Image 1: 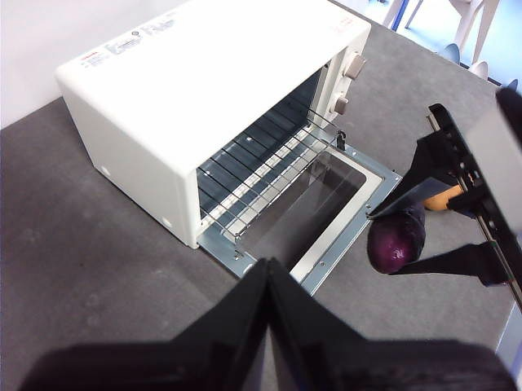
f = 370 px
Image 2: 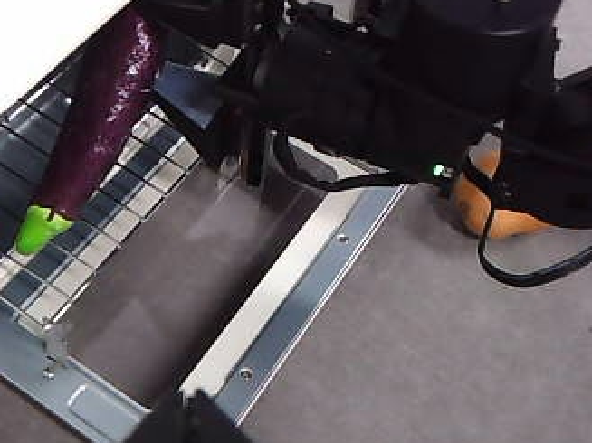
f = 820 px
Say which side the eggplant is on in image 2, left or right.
Left
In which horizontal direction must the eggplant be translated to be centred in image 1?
Left
